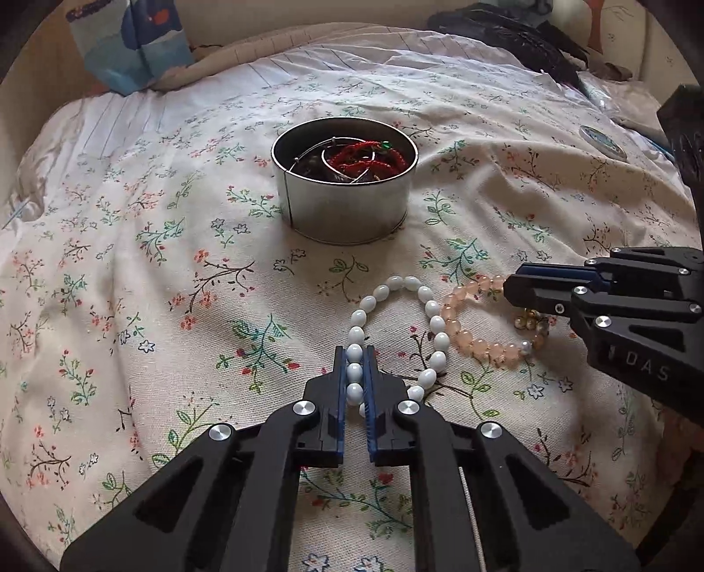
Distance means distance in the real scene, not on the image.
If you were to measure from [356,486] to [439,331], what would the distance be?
0.272 ft

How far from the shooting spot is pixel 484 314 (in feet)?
0.447

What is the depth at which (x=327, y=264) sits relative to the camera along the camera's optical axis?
162 millimetres

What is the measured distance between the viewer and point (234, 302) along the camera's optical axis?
0.137m

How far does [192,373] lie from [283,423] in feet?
0.239

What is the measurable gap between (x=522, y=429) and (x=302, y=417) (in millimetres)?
97

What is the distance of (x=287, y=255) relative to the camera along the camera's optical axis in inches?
6.40

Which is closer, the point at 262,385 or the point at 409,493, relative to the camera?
the point at 409,493

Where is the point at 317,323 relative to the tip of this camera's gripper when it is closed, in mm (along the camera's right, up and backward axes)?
(-16, 16, -7)

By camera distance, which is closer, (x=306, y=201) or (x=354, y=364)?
(x=354, y=364)

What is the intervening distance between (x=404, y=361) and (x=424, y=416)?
0.162 ft

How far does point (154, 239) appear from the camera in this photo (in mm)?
165

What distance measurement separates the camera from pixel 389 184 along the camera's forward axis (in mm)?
145

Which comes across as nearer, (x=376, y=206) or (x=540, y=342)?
(x=540, y=342)

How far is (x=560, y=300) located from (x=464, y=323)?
0.053 m

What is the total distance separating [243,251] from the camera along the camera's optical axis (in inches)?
6.31

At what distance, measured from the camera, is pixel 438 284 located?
15.2 cm

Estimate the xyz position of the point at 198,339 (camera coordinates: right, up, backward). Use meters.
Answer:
(-0.080, -0.028, -0.126)

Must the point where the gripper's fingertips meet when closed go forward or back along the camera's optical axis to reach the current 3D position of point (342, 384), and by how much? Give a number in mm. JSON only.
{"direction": "back", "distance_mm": 37}

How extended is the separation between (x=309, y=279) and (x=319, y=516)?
0.121 meters

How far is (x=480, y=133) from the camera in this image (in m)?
0.217

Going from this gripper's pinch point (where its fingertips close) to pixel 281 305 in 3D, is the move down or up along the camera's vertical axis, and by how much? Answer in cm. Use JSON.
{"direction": "up", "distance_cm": 2.5}

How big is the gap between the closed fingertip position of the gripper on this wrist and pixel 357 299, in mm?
33

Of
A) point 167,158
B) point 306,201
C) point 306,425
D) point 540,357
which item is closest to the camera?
point 306,425

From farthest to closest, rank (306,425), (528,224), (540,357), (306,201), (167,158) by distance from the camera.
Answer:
(167,158), (528,224), (306,201), (540,357), (306,425)

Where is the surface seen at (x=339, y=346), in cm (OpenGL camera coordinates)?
(-0.5, -2.7, -12.1)

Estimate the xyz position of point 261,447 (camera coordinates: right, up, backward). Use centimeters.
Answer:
(-2.4, -4.3, -6.1)
